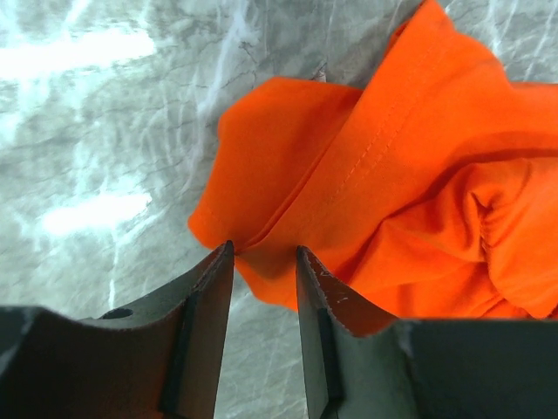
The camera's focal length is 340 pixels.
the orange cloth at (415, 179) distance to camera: 14.9 cm.
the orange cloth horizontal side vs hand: Right.
